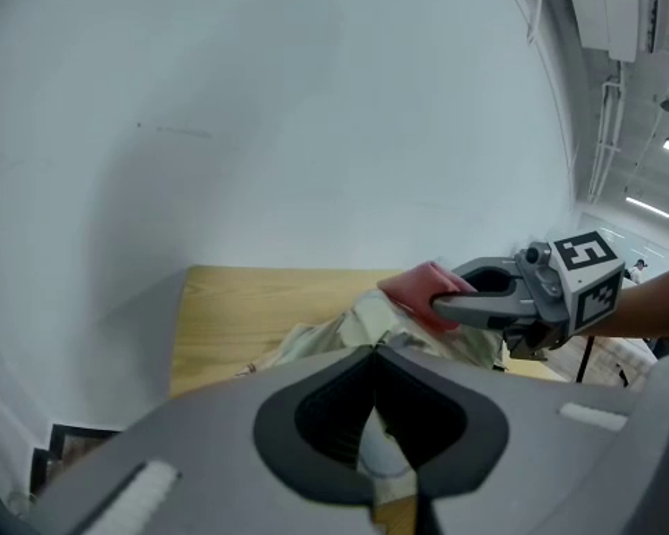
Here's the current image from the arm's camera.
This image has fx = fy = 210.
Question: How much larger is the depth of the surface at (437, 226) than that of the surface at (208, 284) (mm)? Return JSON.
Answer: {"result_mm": 285}

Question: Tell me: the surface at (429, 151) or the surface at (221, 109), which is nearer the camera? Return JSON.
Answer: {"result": "surface at (221, 109)"}

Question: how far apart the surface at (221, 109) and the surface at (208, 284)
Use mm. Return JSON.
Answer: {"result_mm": 307}

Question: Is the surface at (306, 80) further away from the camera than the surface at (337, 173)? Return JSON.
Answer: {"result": false}

